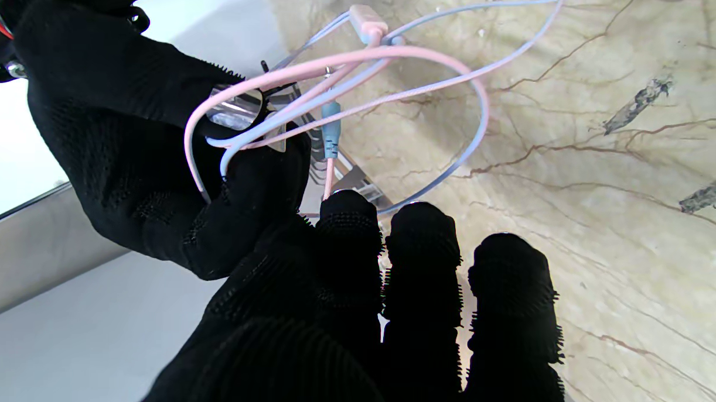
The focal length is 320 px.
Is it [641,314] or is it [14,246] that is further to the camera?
[14,246]

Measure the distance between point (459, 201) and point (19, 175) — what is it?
1.093 m

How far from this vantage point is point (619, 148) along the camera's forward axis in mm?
192

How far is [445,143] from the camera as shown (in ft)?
1.178

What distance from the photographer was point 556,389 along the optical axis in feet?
0.286

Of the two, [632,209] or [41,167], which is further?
[41,167]

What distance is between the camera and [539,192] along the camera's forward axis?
266mm

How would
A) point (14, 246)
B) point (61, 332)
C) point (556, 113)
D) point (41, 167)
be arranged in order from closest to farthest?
point (556, 113)
point (61, 332)
point (14, 246)
point (41, 167)

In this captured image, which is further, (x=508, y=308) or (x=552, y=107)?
(x=552, y=107)

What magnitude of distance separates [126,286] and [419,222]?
0.728 m

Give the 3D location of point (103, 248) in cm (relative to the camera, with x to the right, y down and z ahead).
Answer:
(-58.2, 11.0, 69.8)

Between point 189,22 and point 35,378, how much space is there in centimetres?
90.5

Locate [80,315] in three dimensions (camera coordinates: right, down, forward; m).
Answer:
(-0.546, 0.224, 0.591)

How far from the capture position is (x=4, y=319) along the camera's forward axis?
1.994ft

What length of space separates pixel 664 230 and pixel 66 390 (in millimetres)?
794

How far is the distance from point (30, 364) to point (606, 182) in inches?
34.54

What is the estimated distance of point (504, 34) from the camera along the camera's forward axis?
225 millimetres

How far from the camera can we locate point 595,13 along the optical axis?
171 mm

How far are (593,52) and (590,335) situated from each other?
24.3cm

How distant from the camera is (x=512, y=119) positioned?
0.255 metres

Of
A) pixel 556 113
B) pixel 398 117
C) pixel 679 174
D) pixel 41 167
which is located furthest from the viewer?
pixel 41 167

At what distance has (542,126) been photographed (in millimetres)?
234

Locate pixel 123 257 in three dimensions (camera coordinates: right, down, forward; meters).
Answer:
(-0.513, 0.124, 0.671)
